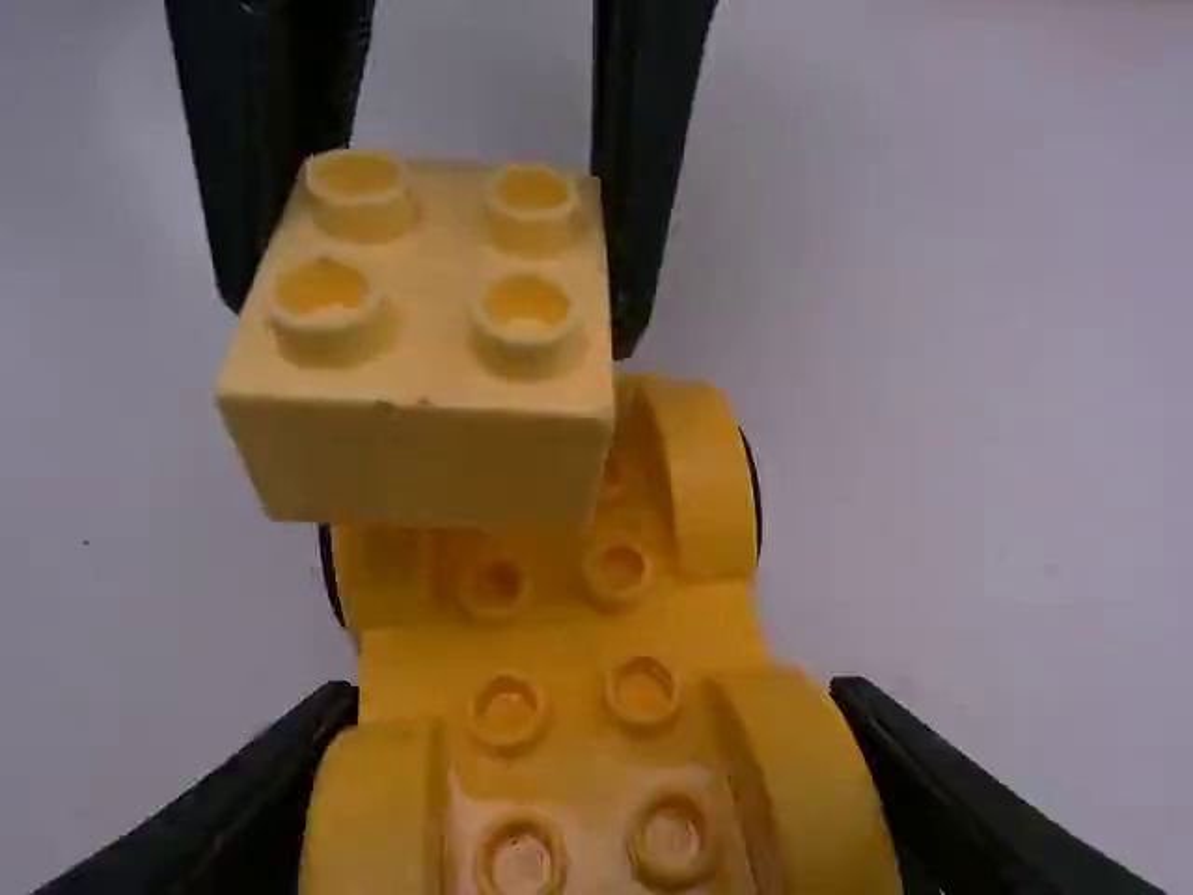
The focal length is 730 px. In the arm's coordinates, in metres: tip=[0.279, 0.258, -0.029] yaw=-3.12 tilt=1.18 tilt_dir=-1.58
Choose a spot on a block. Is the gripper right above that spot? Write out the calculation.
Block: at (416, 377)
Going straight down, the gripper lands at: (604, 724)
Gap right in the picture: about -0.018 m
Gap up in the picture: about 0.008 m
Picture right, in the arm's axes = (cos(yaw), sin(yaw)) = (cos(-3.12), sin(-3.12)) = (-1.000, -0.022)
Picture up, in the arm's axes = (-sin(yaw), cos(yaw)) = (0.022, -1.000)
Move = gap right * picture right + gap up * picture up = -0.018 * (-1.000, -0.022) + 0.008 * (0.022, -1.000) = (0.018, -0.008) m
Goal = tip + move = (0.279, 0.258) + (0.018, -0.008) = (0.297, 0.250) m
Length of the move = sqrt(0.018^2 + (-0.008)^2) = 0.01970 m
Lined up (within 0.02 m)? 0.01970 < 0.02, so yes
